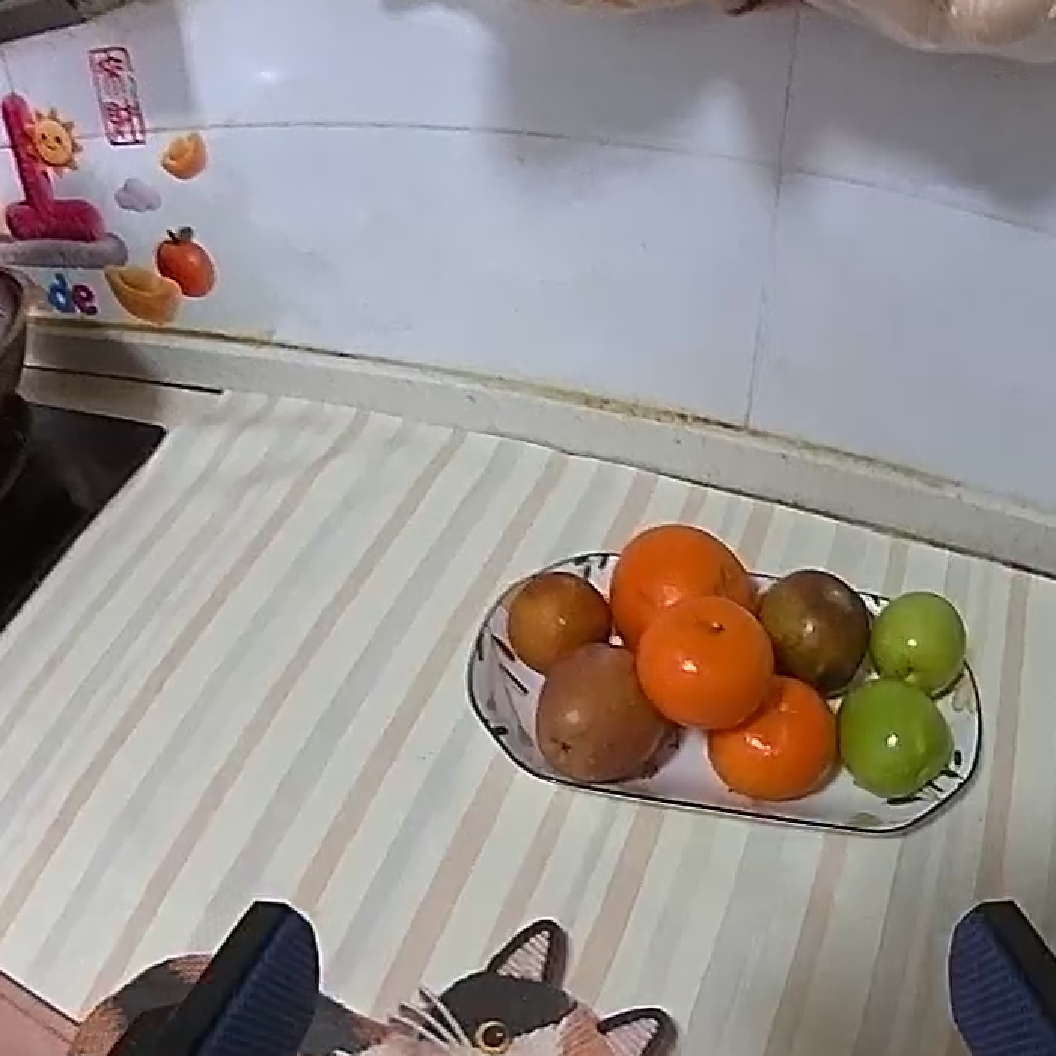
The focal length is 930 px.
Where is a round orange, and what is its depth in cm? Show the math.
Pixel: (701, 650)
Edges: (638, 667), (772, 658)
Size in pixels = √((772 − 638)² + (667 − 658)²) = 134 px
True size ≈ 6.0 cm
Distance = focal length × true size / size in pixels = 930 × 6.0 / 134 = 41.6 cm
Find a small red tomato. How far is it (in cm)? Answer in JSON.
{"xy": [183, 262], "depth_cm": 60.4}
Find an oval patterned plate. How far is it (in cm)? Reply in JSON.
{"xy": [500, 684], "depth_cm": 48.7}
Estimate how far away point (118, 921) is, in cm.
40.9
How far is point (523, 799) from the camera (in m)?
0.47
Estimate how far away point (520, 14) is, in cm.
40.5
